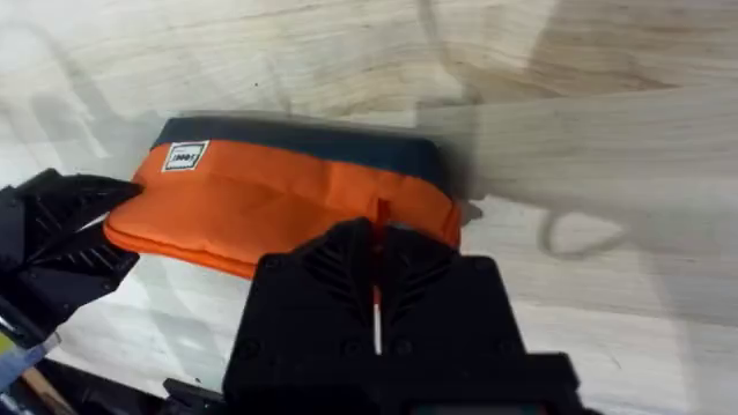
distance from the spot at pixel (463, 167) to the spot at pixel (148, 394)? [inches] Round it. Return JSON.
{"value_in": 29}
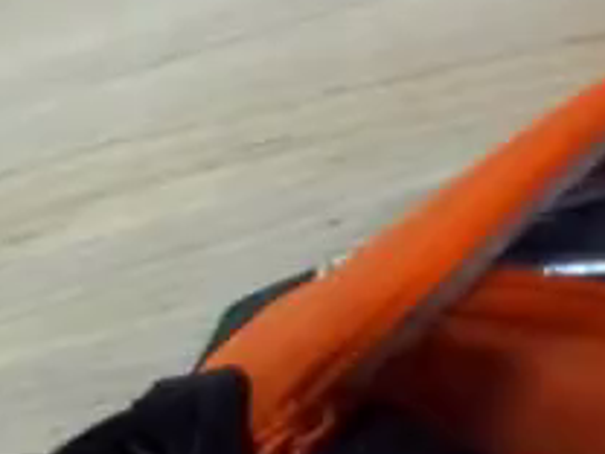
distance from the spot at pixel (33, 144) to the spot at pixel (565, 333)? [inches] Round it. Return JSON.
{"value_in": 7}
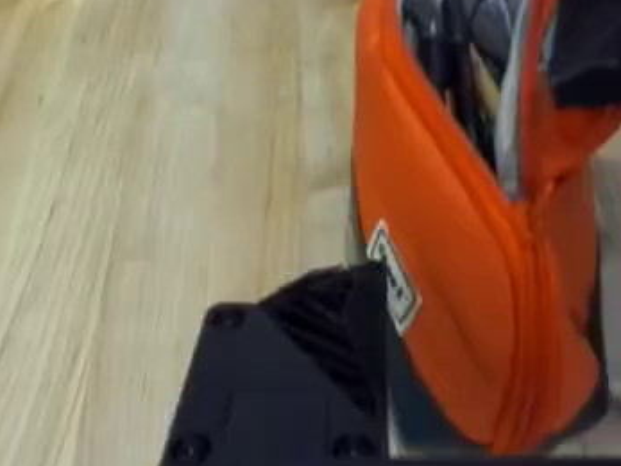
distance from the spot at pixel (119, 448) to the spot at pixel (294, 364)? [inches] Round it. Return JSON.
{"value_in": 5}
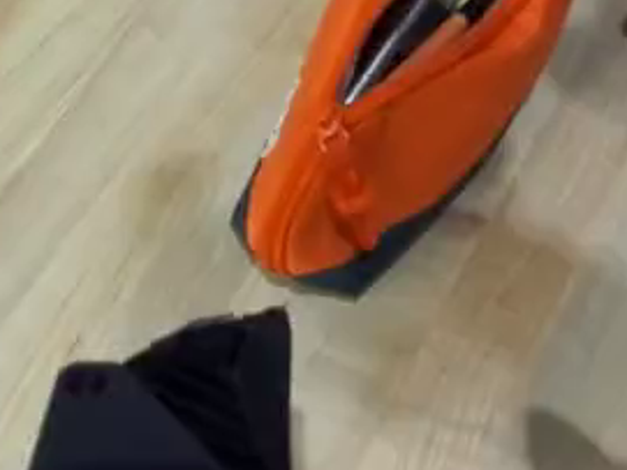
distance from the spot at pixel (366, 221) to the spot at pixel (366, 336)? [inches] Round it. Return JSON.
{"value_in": 3}
